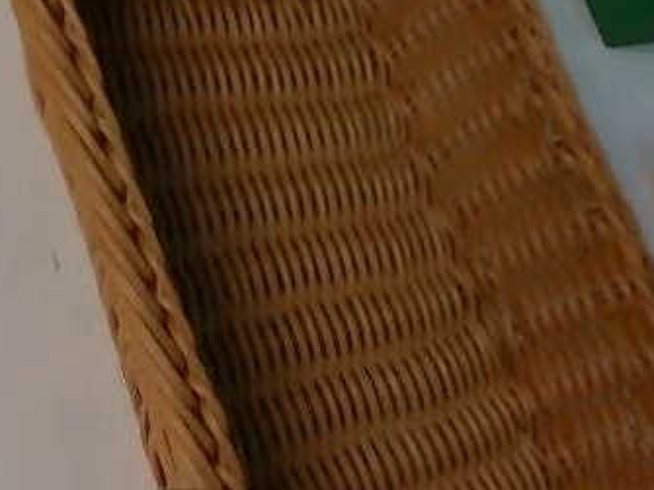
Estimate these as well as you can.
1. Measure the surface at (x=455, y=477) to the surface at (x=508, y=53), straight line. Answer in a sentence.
The surface at (x=455, y=477) and the surface at (x=508, y=53) are 15.3 cm apart.
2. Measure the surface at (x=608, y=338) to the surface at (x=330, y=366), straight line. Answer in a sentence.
The surface at (x=608, y=338) and the surface at (x=330, y=366) are 9.7 cm apart.
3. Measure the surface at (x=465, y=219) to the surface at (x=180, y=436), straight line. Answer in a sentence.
The surface at (x=465, y=219) and the surface at (x=180, y=436) are 19.4 cm apart.
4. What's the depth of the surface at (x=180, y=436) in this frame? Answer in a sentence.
The surface at (x=180, y=436) is at a depth of 29.5 cm.
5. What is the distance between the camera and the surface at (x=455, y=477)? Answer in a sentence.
The range from the camera to the surface at (x=455, y=477) is 41.9 cm.
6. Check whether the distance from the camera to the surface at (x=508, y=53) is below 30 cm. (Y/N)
N
